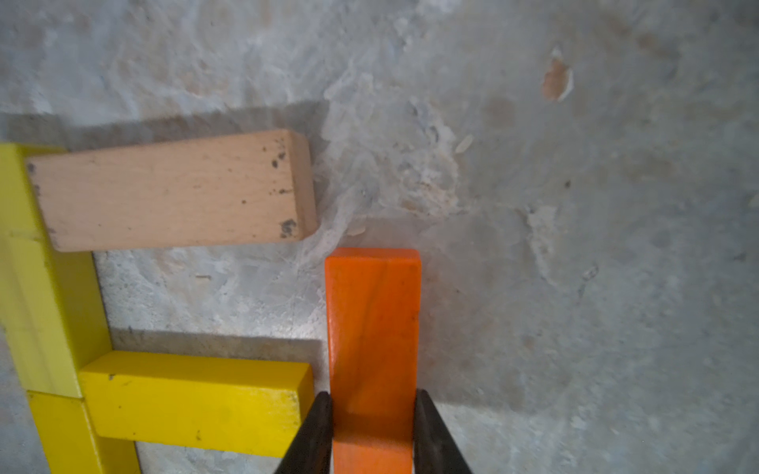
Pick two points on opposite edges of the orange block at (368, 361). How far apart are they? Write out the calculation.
True size: about 2.7 cm
Endpoints: (329, 361), (416, 361)
Size in the image = 416 - 329 = 87 px
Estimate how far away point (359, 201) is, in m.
0.09
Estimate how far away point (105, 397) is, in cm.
10.6
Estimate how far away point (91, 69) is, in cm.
9.3
